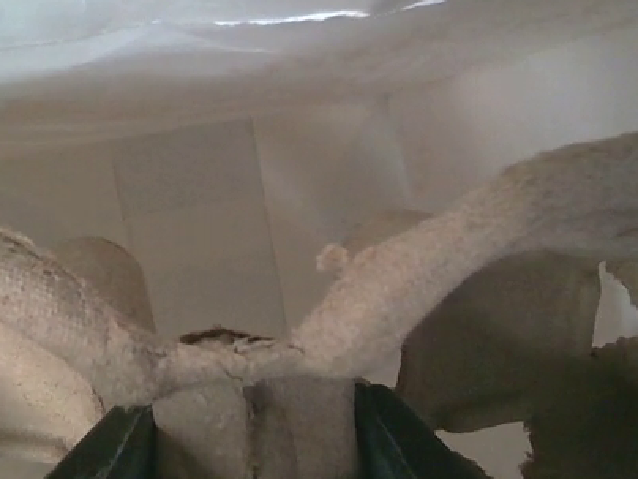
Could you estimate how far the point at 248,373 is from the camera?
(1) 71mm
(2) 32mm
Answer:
1
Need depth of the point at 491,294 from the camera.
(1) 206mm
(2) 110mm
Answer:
2
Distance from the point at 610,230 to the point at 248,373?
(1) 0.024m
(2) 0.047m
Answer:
2
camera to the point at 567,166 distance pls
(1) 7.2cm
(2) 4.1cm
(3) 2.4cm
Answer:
1
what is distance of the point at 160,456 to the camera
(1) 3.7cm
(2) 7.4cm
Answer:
2
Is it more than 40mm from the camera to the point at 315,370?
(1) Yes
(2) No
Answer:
1
